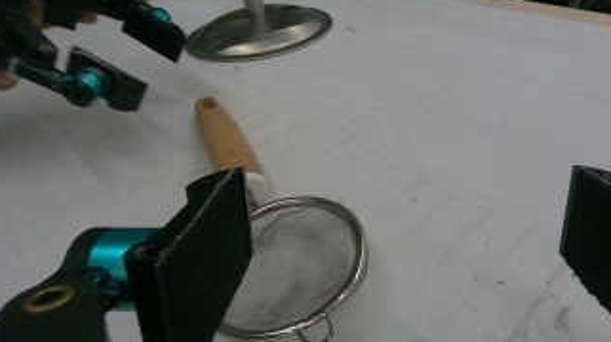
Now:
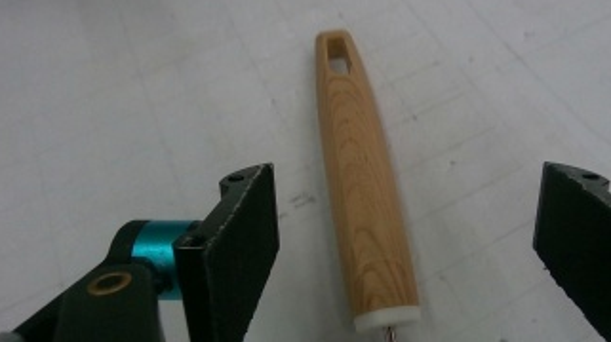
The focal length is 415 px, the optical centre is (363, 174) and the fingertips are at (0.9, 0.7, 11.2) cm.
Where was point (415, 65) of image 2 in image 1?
[260, 106]
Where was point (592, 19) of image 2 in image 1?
[361, 69]
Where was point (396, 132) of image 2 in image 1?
[250, 133]
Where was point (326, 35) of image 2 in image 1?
[200, 99]
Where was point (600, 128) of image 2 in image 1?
[368, 105]
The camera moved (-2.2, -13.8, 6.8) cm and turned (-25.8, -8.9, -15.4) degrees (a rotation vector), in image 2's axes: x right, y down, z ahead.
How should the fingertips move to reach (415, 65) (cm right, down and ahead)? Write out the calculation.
Match in image 1: (260, 106)
Lens distortion: small
Without the rotation = (260, 106) rotated by (25.8, 8.9, 15.4) degrees = (366, -134)
Shift in y = -134 − 65 = -199 px
Pixels from centre = -134 − 174 = -308 px
Depth = (focal length × move down − pixels from centre × move ahead) ÷ shift = (415 × (-13.8) − (-308) × 6.8) ÷ (-199) = (-5727 − (-2094.4)) ÷ (-199) = -3632.6 ÷ (-199) = 18.3 cm
Right of the camera = (x − centre x) × depth ÷ focal length = (415 − 363) × 18.3 ÷ 415 = 2.3 cm
Down from the camera = (y − centre y) × depth ÷ focal length = (65 − 174) × 18.3 ÷ 415 = -4.8 cm
From the fingertips = (right, down, depth) − fingertips = (2.3, -4.8, 18.3) − (0.9, 0.7, 11.2) = (1.4, -5.5, 7.1) cm
Would closing now pinch that exact spot? no
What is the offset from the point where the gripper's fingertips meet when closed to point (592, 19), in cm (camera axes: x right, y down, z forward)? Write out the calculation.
Match in image 1: (361, 69)
Lens distortion: small
Without the rotation = (361, 69) rotated by (25.8, 8.9, 15.4) degrees = (501, -162)
Shift in y = -162 − 19 = -181 px
Pixels from centre = -162 − 174 = -336 px
Depth = (focal length × move down − pixels from centre × move ahead) ÷ shift = (415 × (-13.8) − (-336) × 6.8) ÷ (-181) = (-5727 − (-2284.8)) ÷ (-181) = -3442.2 ÷ (-181) = 19.0 cm
Right of the camera ≈ 10.6 cm
Down from the camera ≈ -7.2 cm
From the fingertips = (right, down, depth) − fingertips = (10.6, -7.2, 19.0) − (0.9, 0.7, 11.2) = (9.7, -7.9, 7.8) cm
Would closing now pinch that exact spot? no
